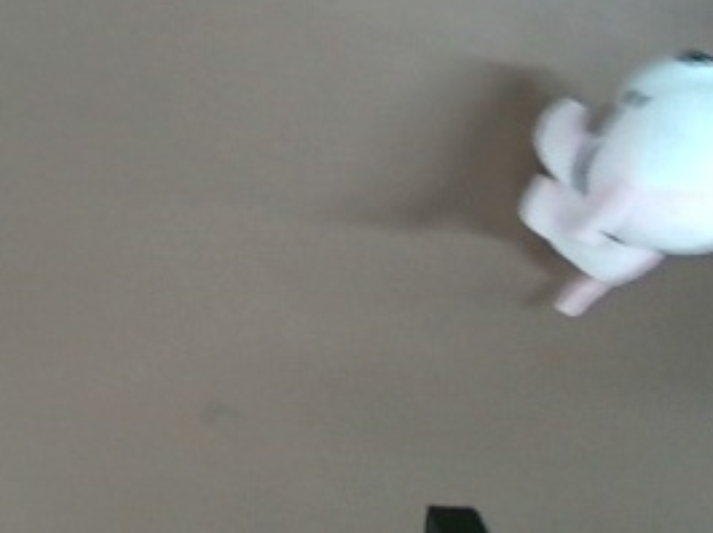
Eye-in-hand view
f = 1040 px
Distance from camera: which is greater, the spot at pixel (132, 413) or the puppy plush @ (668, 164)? The spot at pixel (132, 413), by depth.
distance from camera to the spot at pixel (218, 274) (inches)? Estimated at 27.5 inches.
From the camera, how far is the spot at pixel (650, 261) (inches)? Depth: 27.6 inches.
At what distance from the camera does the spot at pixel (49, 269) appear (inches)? Maybe 26.2 inches.
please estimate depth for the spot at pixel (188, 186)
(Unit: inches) It's roughly 26.7 inches from the lens.
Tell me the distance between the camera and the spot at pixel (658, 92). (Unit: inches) It's roughly 23.9 inches from the lens.
